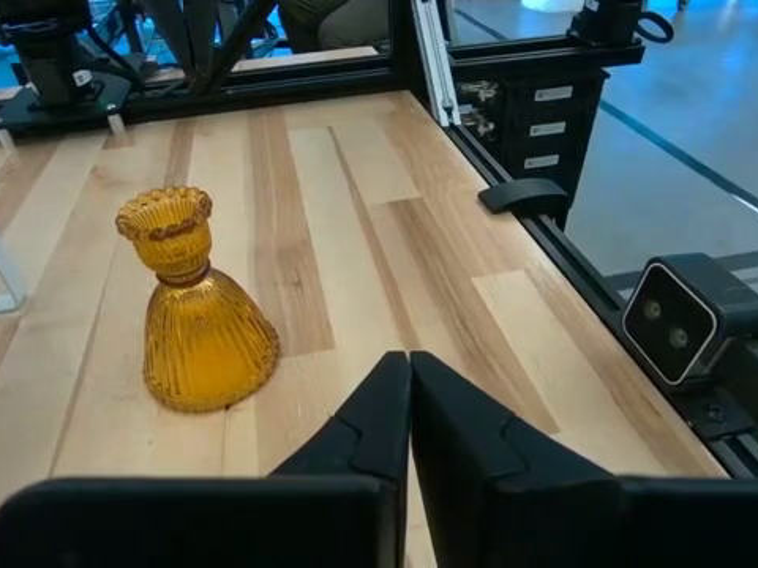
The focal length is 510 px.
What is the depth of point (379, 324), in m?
0.308
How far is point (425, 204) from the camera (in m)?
0.415
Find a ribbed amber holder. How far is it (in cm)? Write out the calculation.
Location: (210, 333)
Edge pixels: (179, 188), (220, 407)
Apparent size = sqrt((220 - 179)^2 + (407 - 188)^2) = 223 px
Physical size ≈ 11.0 cm
Depth = focal length * physical size / apparent size = 510 * 11.0 / 223 = 25.2 cm
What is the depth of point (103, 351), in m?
0.302
